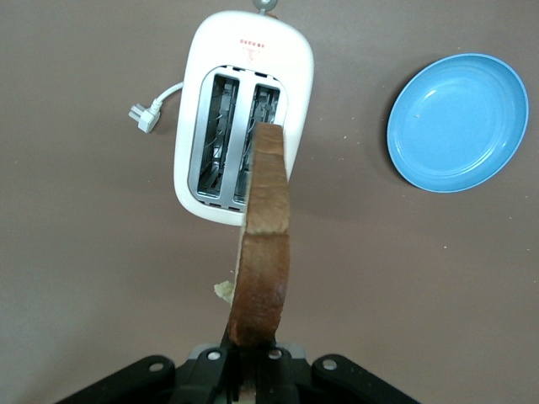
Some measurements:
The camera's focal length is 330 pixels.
teleop here, will the bread slice fit between the pads at 30 millimeters open? (Y/N)

Y

